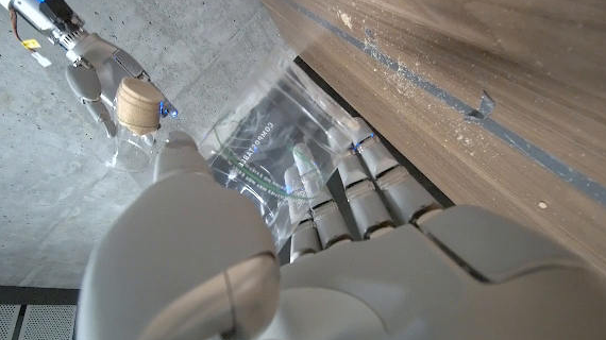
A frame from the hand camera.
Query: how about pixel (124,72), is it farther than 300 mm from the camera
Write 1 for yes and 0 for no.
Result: 1
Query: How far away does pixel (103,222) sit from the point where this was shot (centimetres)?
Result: approximately 106.0 cm
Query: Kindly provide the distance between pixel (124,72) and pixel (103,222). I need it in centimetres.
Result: approximately 94.3 cm
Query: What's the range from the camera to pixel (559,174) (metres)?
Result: approximately 0.193 m
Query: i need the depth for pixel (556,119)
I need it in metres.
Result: approximately 0.166 m
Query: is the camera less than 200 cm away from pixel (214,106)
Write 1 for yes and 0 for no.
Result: 1
